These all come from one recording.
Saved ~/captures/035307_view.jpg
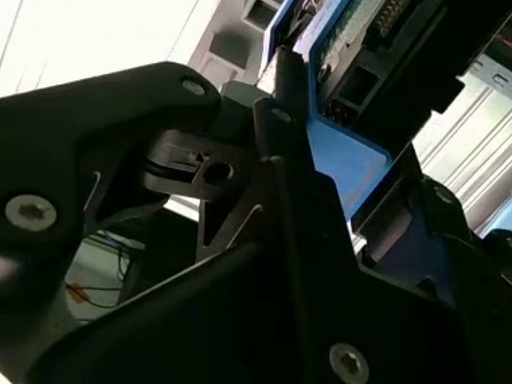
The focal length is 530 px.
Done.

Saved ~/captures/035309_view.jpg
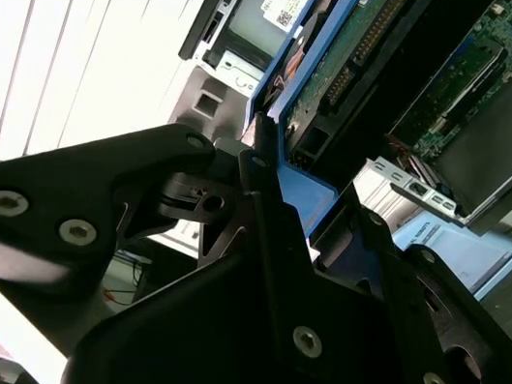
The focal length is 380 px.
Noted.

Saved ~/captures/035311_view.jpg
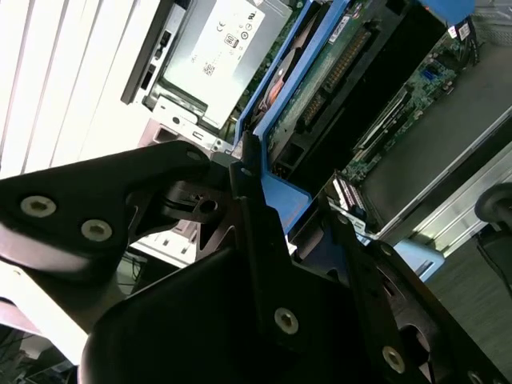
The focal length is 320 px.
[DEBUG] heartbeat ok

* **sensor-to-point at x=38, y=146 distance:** 20.7 in
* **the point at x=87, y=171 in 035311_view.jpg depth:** 3.2 in
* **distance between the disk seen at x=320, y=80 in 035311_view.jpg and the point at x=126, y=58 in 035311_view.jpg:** 9.4 in
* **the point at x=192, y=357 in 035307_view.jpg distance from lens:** 2.6 in
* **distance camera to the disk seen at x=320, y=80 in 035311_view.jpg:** 4.8 in
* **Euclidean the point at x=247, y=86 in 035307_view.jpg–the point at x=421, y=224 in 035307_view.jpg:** 2.1 in
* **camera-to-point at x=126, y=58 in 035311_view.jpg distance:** 11.6 in
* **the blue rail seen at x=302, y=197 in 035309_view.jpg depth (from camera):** 5.4 in
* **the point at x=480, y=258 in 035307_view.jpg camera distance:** 3.9 in
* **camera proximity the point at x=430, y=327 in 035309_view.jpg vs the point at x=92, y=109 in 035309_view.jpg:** the point at x=430, y=327 in 035309_view.jpg
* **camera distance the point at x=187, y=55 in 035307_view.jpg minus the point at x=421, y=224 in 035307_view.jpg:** 16.0 in
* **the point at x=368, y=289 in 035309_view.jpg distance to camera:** 3.9 in
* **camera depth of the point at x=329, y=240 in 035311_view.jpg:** 4.6 in
